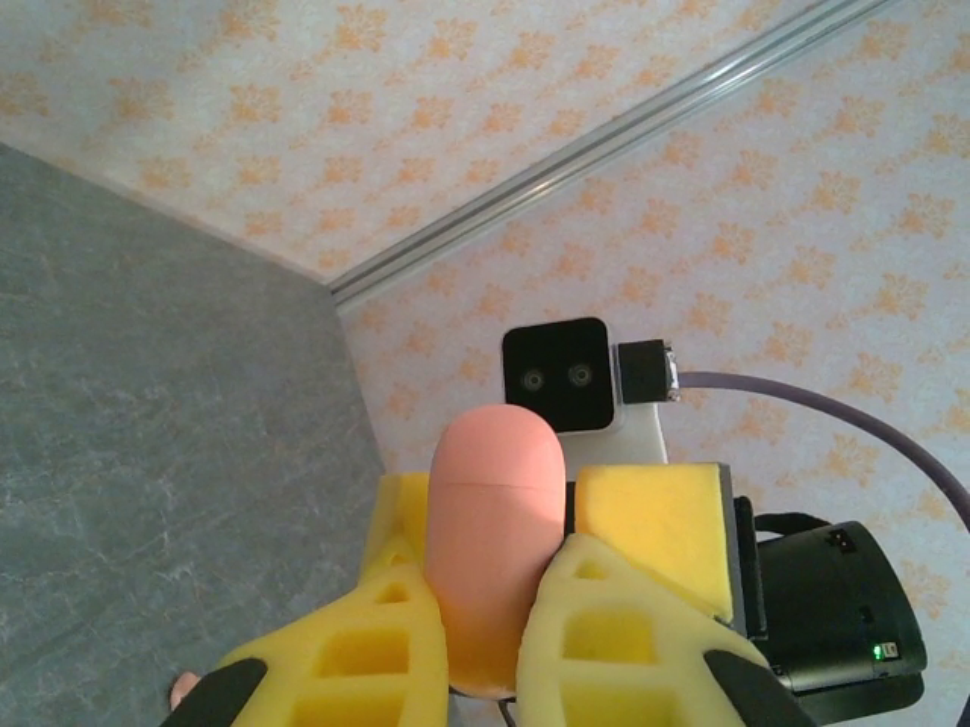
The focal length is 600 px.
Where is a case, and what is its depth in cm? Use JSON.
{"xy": [494, 500], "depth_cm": 8.4}
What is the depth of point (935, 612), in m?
0.608
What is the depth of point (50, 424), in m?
0.422
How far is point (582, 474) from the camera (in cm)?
12.0
